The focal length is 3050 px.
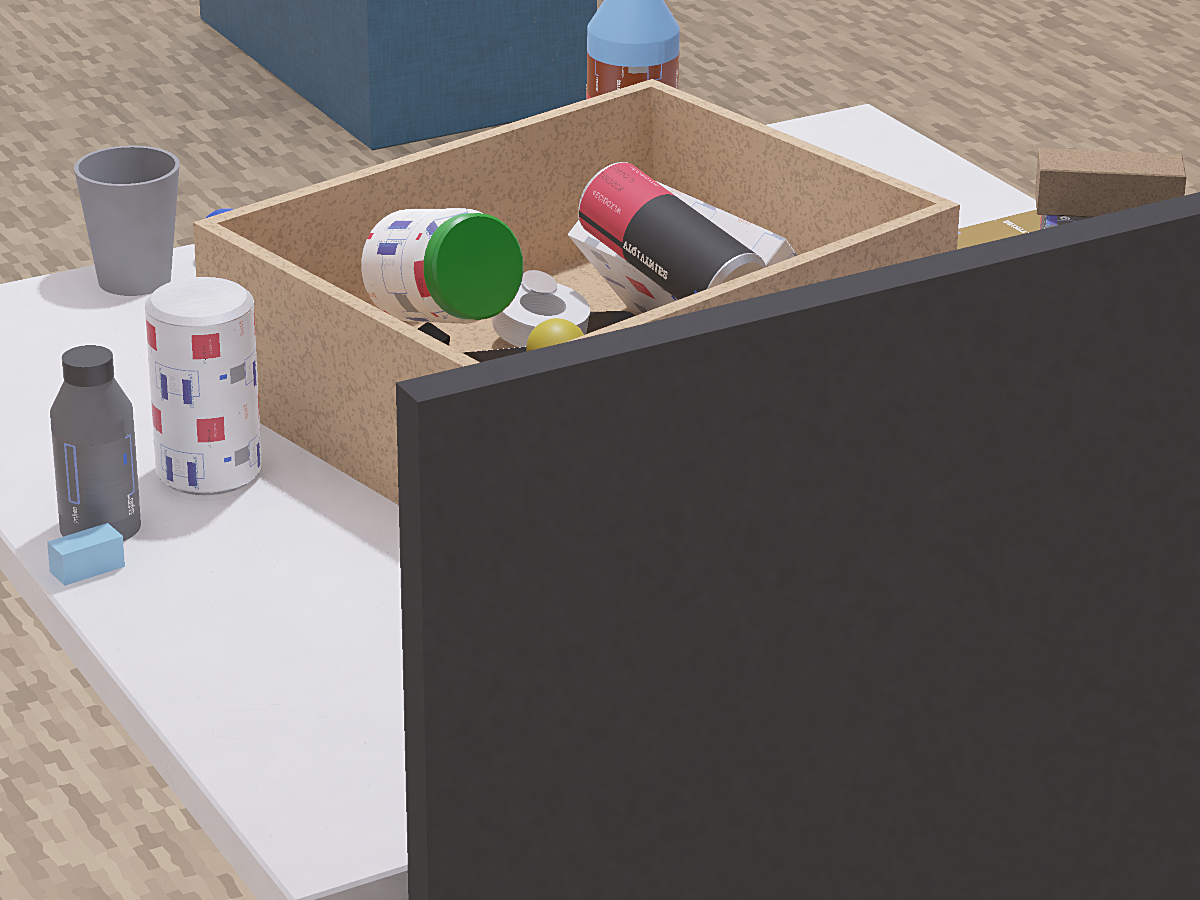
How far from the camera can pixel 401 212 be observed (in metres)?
1.982

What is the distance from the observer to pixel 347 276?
2053 millimetres

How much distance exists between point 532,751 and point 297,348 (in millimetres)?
645

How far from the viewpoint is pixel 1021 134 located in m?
4.265

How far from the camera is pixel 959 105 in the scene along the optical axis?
14.307 feet

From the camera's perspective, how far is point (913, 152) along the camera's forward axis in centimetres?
239.4

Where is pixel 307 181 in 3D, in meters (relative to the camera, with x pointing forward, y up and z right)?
(4.091, 0.361, -0.393)

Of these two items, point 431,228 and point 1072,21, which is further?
point 1072,21

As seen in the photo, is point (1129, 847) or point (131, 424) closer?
point (1129, 847)

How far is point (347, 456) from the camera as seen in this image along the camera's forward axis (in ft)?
6.252

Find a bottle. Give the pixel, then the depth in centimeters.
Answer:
[94,446], 179.8 centimeters

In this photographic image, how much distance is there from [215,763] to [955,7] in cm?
330.8

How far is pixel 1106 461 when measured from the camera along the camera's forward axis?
1421 millimetres

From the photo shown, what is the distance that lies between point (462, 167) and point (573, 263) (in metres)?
0.143

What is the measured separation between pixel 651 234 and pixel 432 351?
0.212m

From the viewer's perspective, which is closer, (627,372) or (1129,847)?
(627,372)

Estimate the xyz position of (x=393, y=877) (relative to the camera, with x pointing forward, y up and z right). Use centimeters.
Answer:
(154.1, -21.6, -10.4)

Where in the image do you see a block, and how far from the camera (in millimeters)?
(86, 554), 1788 millimeters

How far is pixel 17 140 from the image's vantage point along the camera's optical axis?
4.210 meters
